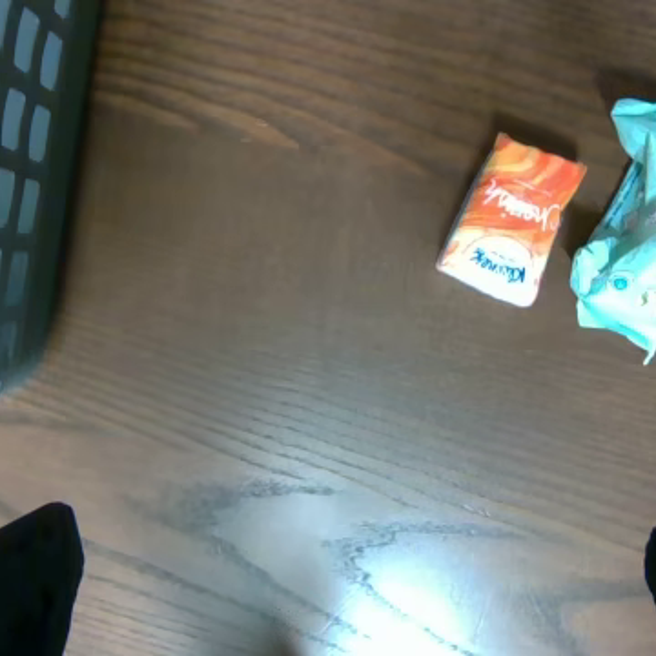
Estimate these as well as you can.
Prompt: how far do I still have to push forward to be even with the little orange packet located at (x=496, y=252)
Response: 203 mm

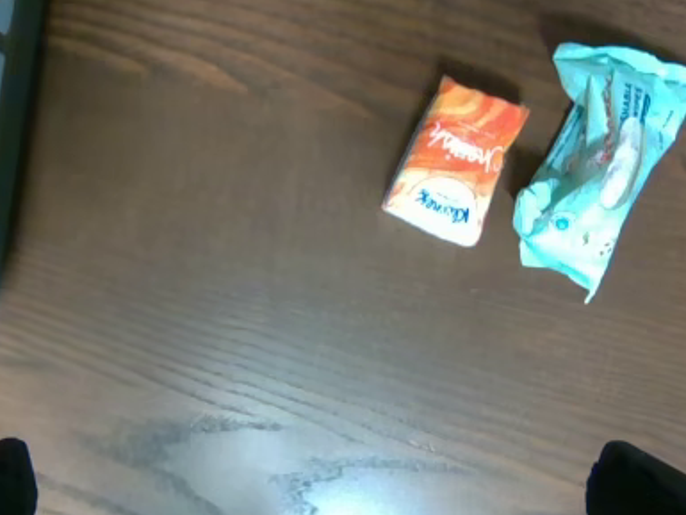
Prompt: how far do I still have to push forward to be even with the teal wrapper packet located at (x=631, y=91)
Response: 209 mm

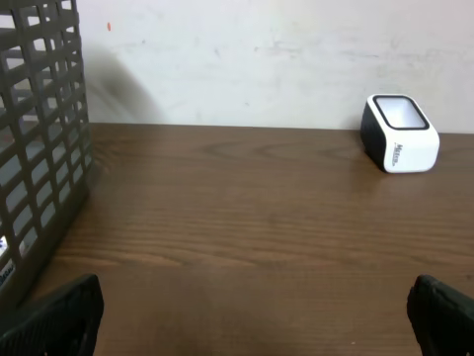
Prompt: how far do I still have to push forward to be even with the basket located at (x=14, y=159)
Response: 149 mm

